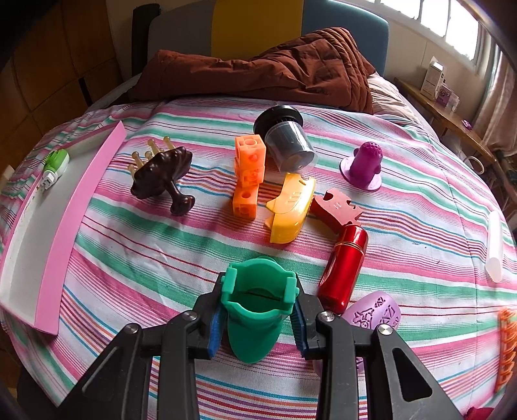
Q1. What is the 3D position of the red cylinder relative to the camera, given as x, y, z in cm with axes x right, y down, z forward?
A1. (6.3, 2.2, 12.8)

